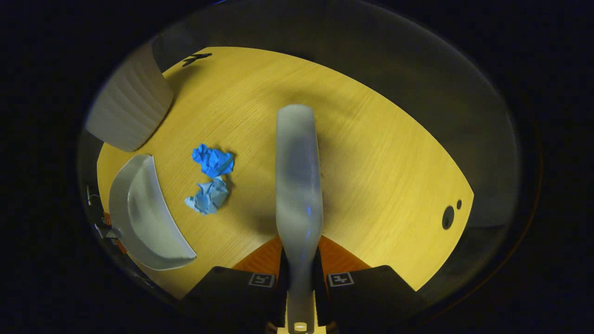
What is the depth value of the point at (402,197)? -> 22.3 cm.
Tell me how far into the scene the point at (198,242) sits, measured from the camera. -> I'd say 18.1 cm.
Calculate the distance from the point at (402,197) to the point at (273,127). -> Best guess: 27.5 cm.
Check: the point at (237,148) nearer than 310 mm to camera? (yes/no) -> Yes
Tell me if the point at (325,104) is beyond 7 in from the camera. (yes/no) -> Yes
